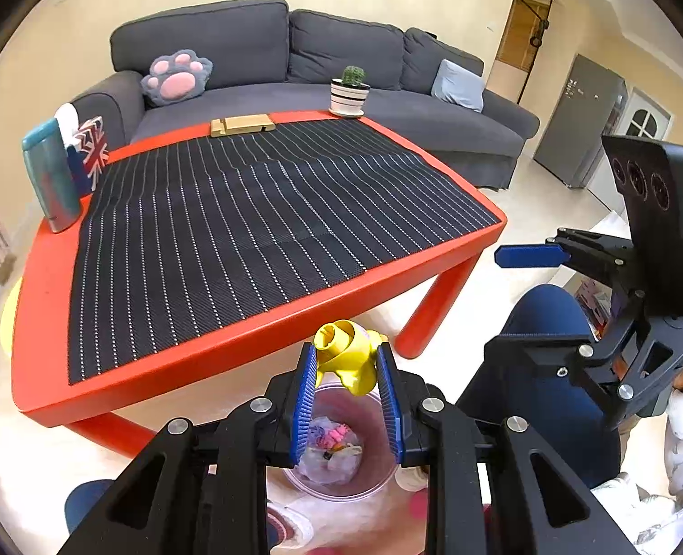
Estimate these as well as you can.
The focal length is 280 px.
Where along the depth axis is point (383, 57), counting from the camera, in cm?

About 110.2 cm.

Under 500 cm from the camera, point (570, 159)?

Yes.

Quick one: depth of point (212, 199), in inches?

About 12.1 in.

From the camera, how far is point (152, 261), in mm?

About 234 mm.

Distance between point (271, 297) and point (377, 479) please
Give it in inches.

About 14.6 in.

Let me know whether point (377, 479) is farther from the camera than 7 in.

Yes.

